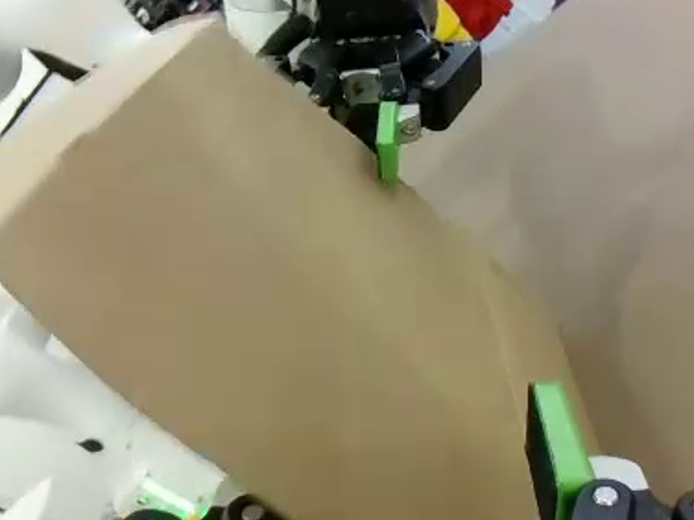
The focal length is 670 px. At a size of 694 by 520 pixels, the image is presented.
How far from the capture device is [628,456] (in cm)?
28.8

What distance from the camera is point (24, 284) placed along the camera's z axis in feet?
0.319

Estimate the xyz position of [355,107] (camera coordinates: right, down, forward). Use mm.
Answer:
(4, -87, 378)

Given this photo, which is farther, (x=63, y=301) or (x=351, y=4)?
(x=351, y=4)

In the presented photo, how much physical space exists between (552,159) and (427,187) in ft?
0.559

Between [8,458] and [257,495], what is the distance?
107.44 inches

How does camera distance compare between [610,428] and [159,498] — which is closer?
[610,428]

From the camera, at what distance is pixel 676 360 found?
30.3cm

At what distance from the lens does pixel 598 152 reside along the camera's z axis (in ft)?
1.558

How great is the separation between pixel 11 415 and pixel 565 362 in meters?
0.656

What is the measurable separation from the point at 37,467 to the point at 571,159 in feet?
8.488

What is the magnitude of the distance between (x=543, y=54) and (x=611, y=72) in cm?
14.8

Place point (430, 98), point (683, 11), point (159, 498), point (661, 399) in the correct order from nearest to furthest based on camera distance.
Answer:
point (661, 399) → point (430, 98) → point (683, 11) → point (159, 498)

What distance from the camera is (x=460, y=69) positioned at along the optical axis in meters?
0.337

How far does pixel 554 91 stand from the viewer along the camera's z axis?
0.594m

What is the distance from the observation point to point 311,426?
0.135 meters

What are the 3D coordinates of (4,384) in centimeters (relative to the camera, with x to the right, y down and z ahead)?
(-40.1, 14.7, 70.4)

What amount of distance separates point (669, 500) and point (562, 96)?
417 mm

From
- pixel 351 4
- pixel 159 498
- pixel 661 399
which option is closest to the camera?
pixel 661 399

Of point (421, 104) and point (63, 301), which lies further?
point (421, 104)

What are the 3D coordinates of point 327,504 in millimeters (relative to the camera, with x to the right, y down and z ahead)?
(-4, 47, 123)

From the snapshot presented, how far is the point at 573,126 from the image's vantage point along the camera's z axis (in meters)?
0.529

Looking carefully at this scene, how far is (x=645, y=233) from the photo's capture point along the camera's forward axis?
1.252 feet
